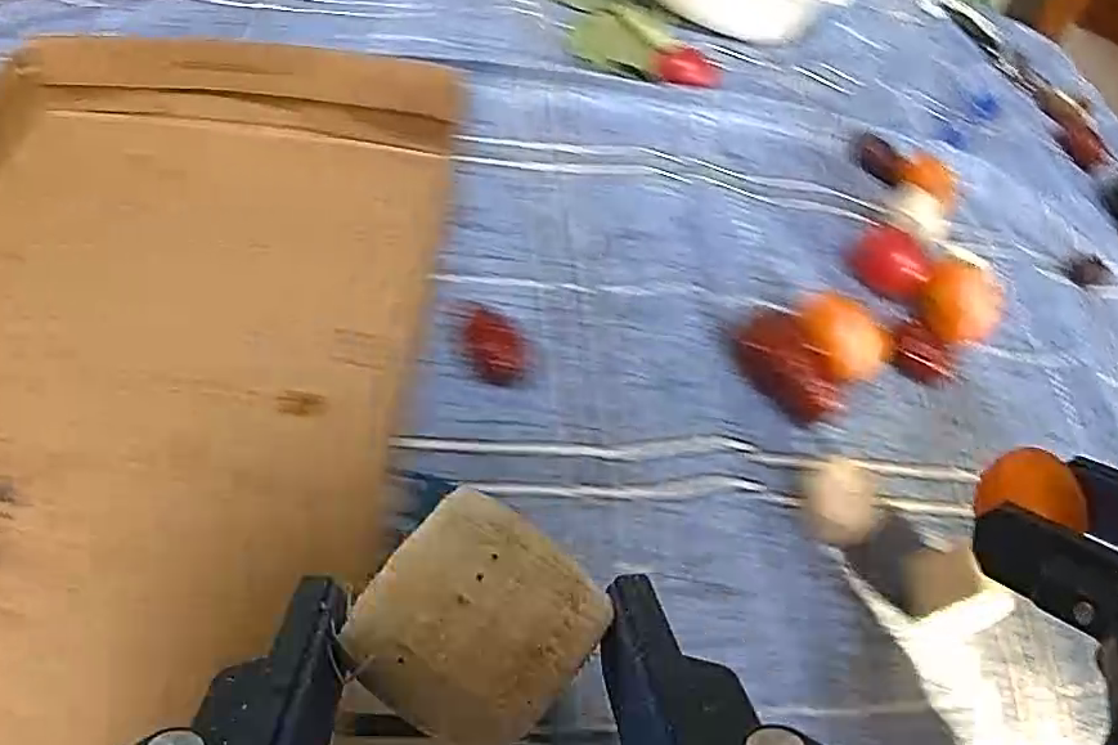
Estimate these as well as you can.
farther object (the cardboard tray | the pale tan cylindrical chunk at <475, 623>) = the cardboard tray
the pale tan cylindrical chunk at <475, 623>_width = 3 centimetres
